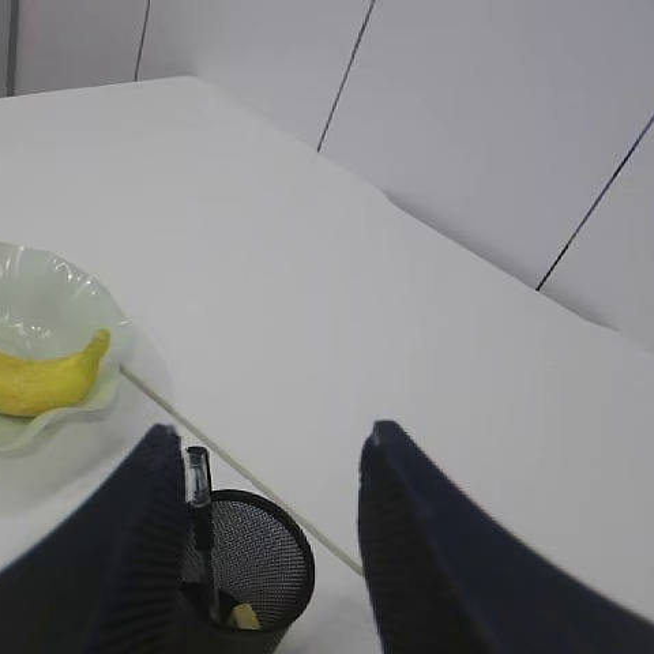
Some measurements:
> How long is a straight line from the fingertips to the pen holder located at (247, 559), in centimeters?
About 31.4 centimeters.
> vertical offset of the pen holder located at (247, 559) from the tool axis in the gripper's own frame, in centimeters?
Down 23.7 centimeters.
